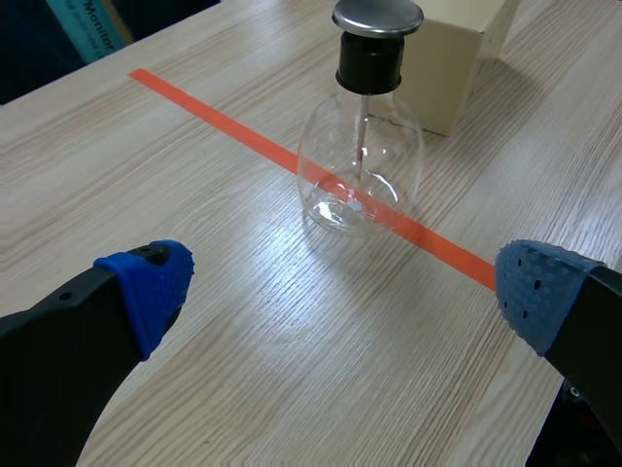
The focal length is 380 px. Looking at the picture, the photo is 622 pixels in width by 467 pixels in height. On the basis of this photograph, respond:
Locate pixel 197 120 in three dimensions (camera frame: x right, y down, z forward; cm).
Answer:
(-12.3, -12.7, 40.1)

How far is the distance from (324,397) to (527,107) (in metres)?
0.361

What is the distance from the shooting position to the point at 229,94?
1.392ft

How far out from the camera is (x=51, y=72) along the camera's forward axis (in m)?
0.478

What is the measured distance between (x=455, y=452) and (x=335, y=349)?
90 mm

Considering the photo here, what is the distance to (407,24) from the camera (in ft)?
0.640

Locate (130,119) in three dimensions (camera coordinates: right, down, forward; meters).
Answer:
(-0.196, -0.131, 0.406)

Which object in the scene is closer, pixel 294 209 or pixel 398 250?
pixel 398 250

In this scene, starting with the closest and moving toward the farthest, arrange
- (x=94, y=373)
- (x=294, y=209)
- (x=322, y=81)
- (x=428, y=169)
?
(x=94, y=373) < (x=294, y=209) < (x=428, y=169) < (x=322, y=81)

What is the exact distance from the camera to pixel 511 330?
25.6 cm

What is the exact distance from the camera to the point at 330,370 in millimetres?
245

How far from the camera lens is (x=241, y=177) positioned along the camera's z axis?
348 mm

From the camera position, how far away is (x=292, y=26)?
1.674ft

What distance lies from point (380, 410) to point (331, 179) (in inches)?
5.99

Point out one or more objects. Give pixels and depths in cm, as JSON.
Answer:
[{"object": "flask", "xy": [362, 164], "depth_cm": 26.0}]

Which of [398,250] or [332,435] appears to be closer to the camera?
[332,435]

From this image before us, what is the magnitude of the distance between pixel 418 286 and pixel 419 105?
0.187m

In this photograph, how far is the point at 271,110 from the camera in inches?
15.95
